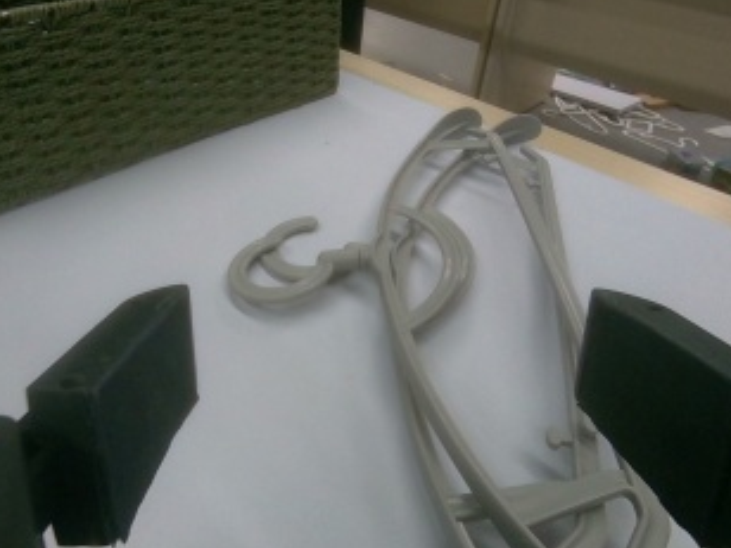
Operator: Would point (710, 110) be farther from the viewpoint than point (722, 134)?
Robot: no
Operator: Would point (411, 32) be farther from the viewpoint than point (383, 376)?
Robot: yes
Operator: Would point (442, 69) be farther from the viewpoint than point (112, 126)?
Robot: yes
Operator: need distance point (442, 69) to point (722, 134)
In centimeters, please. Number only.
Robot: 114
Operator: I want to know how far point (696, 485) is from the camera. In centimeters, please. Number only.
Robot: 7
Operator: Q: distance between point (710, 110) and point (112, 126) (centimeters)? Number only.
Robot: 158
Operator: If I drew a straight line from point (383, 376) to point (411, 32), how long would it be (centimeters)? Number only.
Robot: 237
